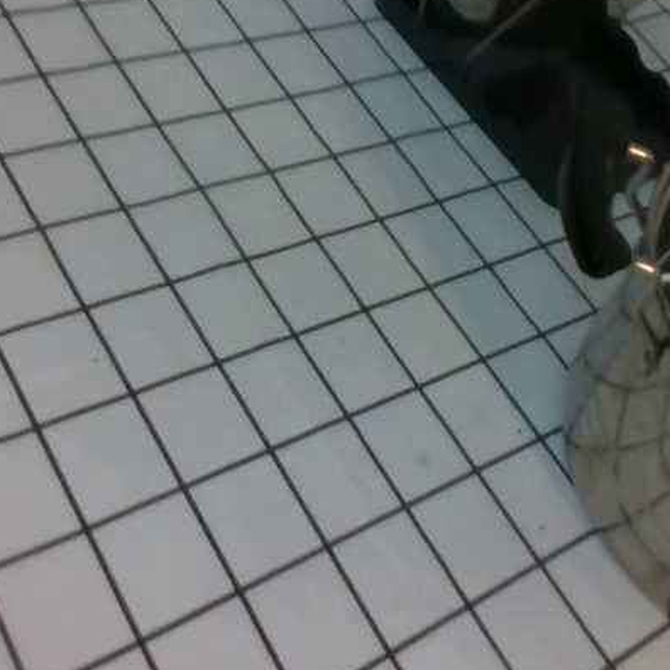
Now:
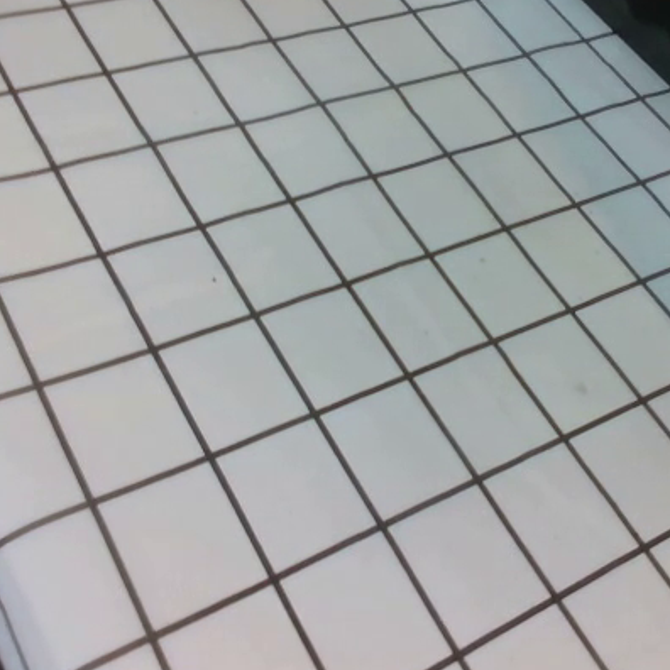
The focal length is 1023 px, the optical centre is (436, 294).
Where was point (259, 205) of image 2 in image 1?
[140, 287]
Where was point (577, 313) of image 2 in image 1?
[424, 389]
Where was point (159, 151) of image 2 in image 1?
[48, 235]
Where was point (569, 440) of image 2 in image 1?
[410, 508]
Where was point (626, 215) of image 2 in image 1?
[473, 297]
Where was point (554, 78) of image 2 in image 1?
[416, 164]
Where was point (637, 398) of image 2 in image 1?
[471, 468]
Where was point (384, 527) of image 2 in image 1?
[242, 592]
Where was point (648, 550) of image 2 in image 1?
[472, 608]
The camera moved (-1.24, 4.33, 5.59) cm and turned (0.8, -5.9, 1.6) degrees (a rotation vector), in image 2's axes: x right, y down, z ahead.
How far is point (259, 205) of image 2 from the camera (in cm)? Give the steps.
Match in image 1: (140, 287)
Lens distortion: small
With the camera's turn undone = (140, 287) rotated by (-0.8, 5.9, -1.6) degrees = (251, 308)
Disparity in y = 308 - 205 = 103 px
Pixels from centre = 308 - 294 = 14 px
Depth = (focal length * move down - pixels from centre * move ahead) / disparity = (1023 * 4.33 - 14 * 5.59) / 103 = (4429.59 - 78.26) / 103 = 4351.33 / 103 = 42.2 cm
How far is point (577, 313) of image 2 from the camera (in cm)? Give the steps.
Match in image 1: (424, 389)
Lens distortion: small
With the camera's turn undone = (424, 389) rotated by (-0.8, 5.9, -1.6) degrees = (533, 403)
Disparity in y = 403 - 313 = 90 px
Pixels from centre = 403 - 294 = 109 px
Depth = (focal length * move down - pixels from centre * move ahead) / disparity = (1023 * 4.33 - 109 * 5.59) / 90 = (4429.59 - 609.31) / 90 = 3820.28 / 90 = 42.4 cm
